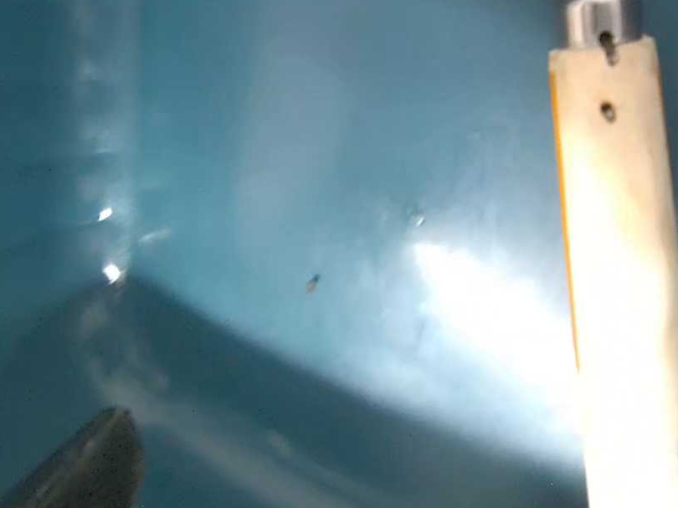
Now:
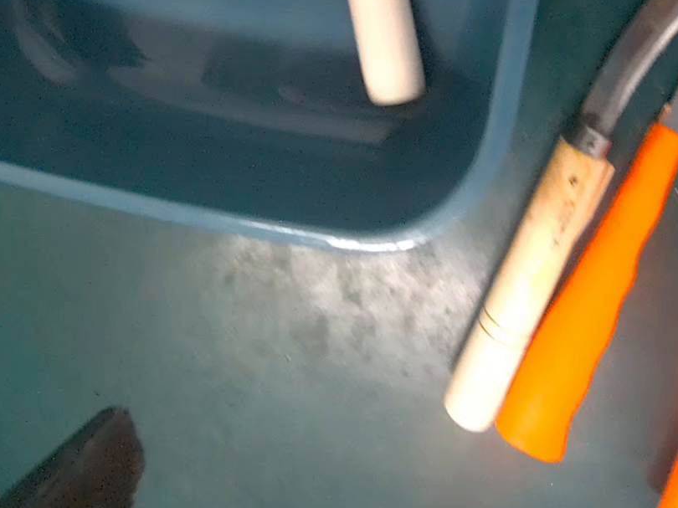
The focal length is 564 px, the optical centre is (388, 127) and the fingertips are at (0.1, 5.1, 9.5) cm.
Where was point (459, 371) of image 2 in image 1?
out of view
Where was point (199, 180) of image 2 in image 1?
out of view
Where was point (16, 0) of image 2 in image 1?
[76, 303]
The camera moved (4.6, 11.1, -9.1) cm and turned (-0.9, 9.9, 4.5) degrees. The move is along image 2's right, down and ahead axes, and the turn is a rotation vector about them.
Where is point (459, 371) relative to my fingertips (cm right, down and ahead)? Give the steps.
Match in image 1: out of view, so can't triangulate
Depth by eye: about 25.5 cm
Right of the camera: about 3.2 cm
Down from the camera: about 10.3 cm
Offset = (right, down, depth) - fingertips = (3.2, 10.3, 25.5) - (0.1, 5.1, 9.5) = (3.1, 5.2, 16.0) cm
If I closed now, would that point be between the fingertips? no
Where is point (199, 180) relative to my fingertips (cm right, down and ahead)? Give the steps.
Match in image 1: out of view, so can't triangulate
Depth by eye: about 21.1 cm
Right of the camera: about -7.1 cm
Down from the camera: about 1.8 cm
Offset = (right, down, depth) - fingertips = (-7.1, 1.8, 21.1) - (0.1, 5.1, 9.5) = (-7.2, -3.3, 11.6) cm
If I closed now, would that point be between the fingertips? no
